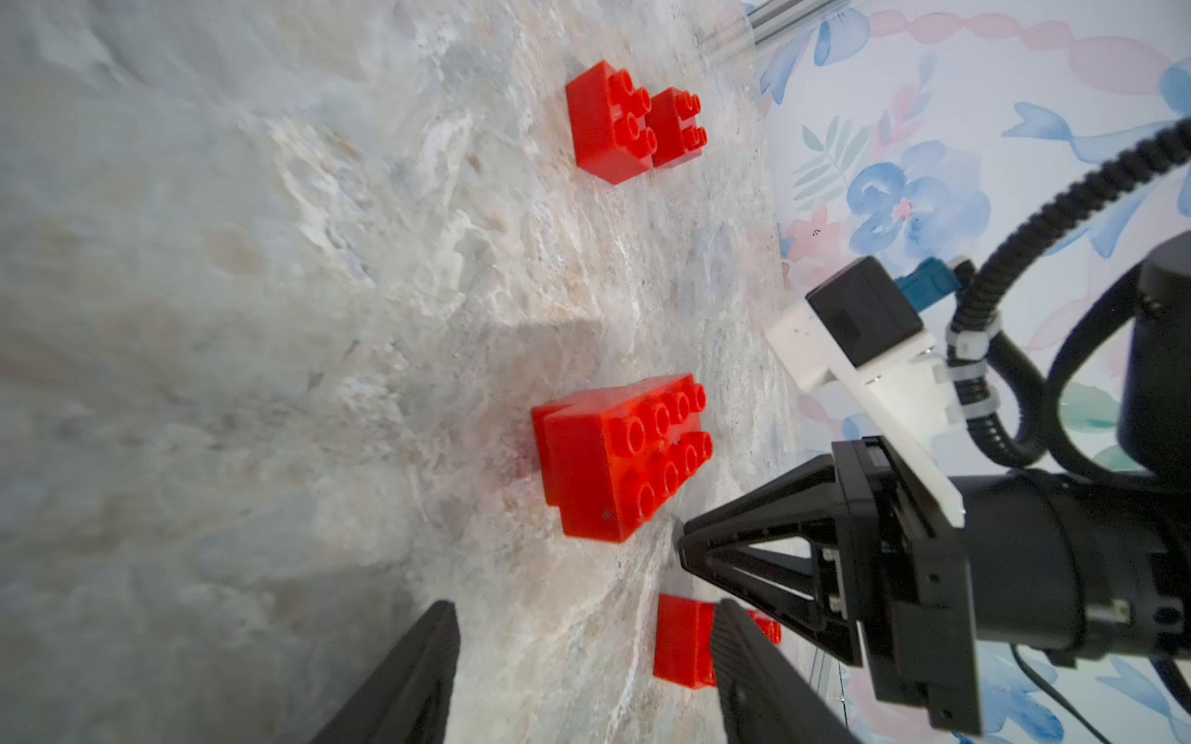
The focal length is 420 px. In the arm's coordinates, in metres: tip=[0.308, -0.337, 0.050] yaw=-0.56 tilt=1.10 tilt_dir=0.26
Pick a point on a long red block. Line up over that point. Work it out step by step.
Long red block: at (622, 440)
Spot straight below the gripper: (489, 593)
Error right in the image: about 0.004 m
Error up in the image: about 0.037 m
Image right, in the arm's axes = (cos(yaw), sin(yaw)) = (cos(-0.56), sin(-0.56)) = (0.847, -0.531)
Image up, in the arm's axes = (-sin(yaw), cos(yaw)) = (0.531, 0.847)
Move = error right * image right + error up * image up = 0.004 * (0.847, -0.531) + 0.037 * (0.531, 0.847) = (0.023, 0.029) m
Goal = tip + move = (0.308, -0.337) + (0.023, 0.029) = (0.331, -0.308) m
Length of the move = sqrt(0.023^2 + 0.029^2) = 0.037 m
Already lined up (within 0.02 m)? 0.037 >= 0.02, so no
